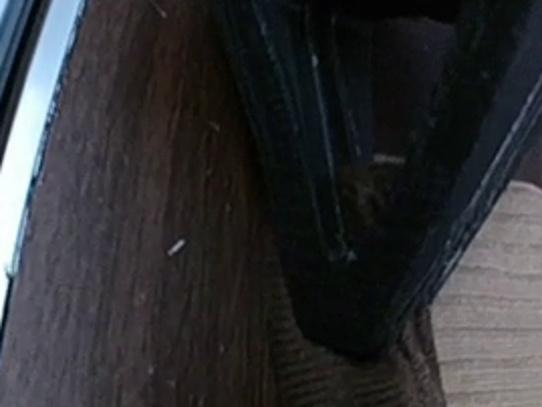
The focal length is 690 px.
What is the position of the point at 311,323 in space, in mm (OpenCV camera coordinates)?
(7, 21, 116)

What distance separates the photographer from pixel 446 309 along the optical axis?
133mm

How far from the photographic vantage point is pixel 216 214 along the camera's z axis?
0.129m

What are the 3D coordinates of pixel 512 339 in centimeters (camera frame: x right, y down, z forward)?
(5.0, 2.9, 13.6)

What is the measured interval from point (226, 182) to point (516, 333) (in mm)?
68

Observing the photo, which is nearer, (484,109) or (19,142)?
(484,109)

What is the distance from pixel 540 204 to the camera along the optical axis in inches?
5.95

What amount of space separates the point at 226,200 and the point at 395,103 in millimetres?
47

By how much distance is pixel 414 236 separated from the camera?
0.102 metres

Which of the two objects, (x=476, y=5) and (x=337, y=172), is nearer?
(x=476, y=5)

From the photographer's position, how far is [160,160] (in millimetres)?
129

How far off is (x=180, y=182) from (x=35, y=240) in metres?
0.030

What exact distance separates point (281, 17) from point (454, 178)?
4.0 centimetres

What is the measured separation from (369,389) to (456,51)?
0.059 m

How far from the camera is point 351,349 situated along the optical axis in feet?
0.370

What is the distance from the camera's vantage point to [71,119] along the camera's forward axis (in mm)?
126

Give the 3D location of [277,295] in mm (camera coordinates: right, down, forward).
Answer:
(1, 17, 124)

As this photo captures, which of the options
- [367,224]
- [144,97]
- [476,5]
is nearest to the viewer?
[476,5]

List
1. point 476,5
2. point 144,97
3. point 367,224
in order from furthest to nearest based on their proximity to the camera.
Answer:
point 144,97 > point 367,224 > point 476,5

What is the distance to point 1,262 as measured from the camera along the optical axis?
0.375ft

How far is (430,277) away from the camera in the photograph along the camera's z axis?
10.6 cm

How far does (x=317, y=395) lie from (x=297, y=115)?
0.159 ft
